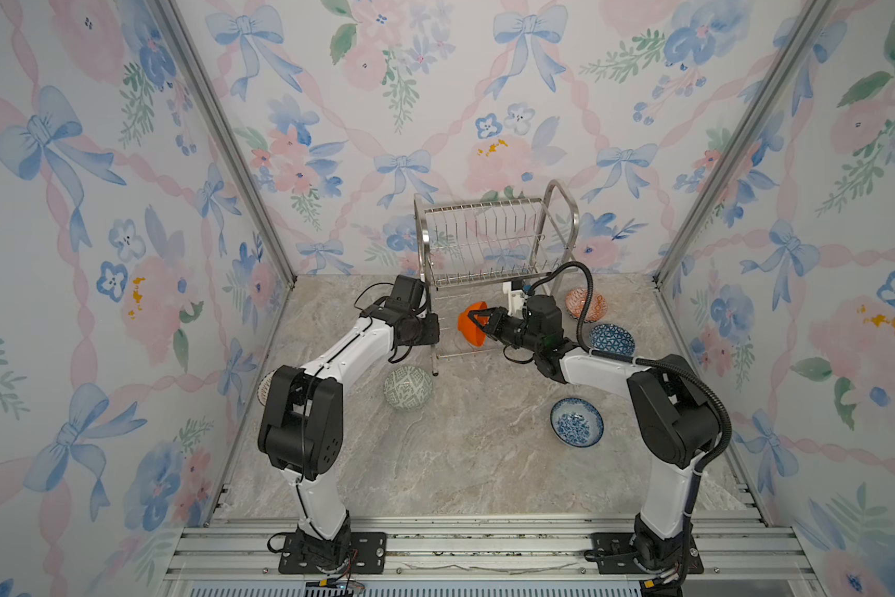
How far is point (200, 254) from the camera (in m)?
0.839
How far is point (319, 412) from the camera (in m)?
0.486
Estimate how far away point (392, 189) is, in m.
1.027
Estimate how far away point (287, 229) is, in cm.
112.2
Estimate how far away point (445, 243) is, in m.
1.163
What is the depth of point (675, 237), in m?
1.131
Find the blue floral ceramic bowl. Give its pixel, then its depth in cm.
(575, 422), 91.5 cm
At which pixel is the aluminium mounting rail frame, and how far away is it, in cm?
(427, 570), 74.3 cm
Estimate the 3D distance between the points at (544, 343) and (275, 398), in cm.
48.6
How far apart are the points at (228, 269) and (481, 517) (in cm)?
82.4
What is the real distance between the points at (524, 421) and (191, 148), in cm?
94.1
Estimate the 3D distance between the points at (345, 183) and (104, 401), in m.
0.686
